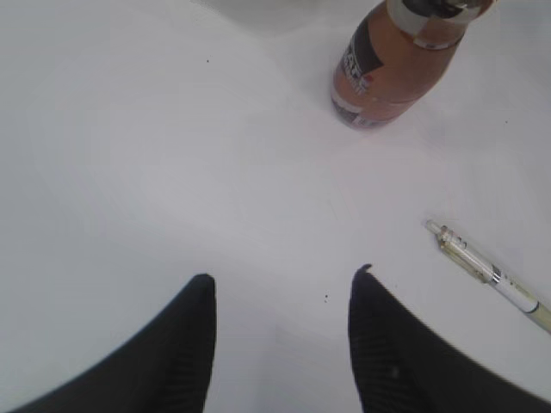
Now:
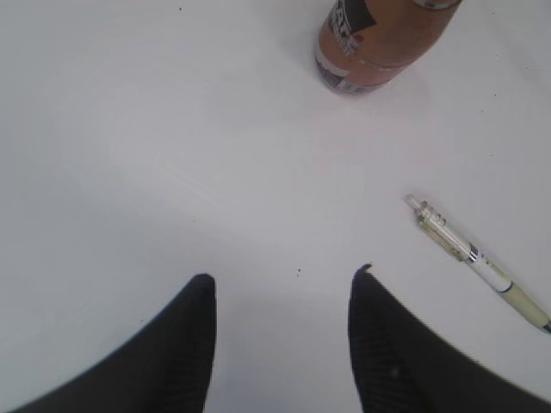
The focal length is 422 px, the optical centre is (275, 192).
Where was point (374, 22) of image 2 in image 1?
[381, 64]
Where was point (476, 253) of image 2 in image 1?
[499, 274]
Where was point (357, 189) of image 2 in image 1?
[378, 216]
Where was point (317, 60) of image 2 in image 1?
[332, 99]
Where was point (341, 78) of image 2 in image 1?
[356, 114]
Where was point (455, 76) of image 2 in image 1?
[465, 106]
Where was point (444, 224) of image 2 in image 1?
[465, 246]
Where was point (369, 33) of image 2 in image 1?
[378, 74]
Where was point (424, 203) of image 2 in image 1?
[444, 227]
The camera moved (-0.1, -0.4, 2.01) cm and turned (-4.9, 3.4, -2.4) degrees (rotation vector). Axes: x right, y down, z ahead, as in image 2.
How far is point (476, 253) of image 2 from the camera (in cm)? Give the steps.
In image 1: (499, 274)
Lens distortion: small
Corrected for the turn = (499, 274) rotated by (4.9, -3.4, 2.4) degrees = (462, 244)
Parallax in x = 462 − 476 = -14 px
Pixels from centre = 462 − 275 = 187 px
Depth = (focal length × move right − pixels from centre × move ahead) ÷ parallax = (422 × (-0.1) − 187 × 2.01) ÷ (-14) = (-42.2 − 375.87) ÷ (-14) = -418.07 ÷ (-14) = 29.9 cm
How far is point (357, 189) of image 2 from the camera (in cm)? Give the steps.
In image 1: (378, 216)
Lens distortion: small
Corrected for the turn = (378, 216) rotated by (4.9, -3.4, 2.4) degrees = (351, 184)
Parallax in x = 351 − 357 = -6 px, too small to triangulate
Depth ≈ 29.1 cm
